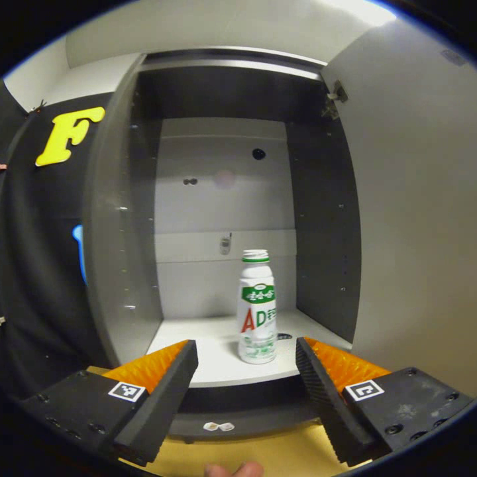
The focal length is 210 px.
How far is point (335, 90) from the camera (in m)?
0.258
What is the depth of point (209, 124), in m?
0.515
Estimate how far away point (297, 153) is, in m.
0.493
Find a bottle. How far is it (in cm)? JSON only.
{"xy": [258, 308], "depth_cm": 27.8}
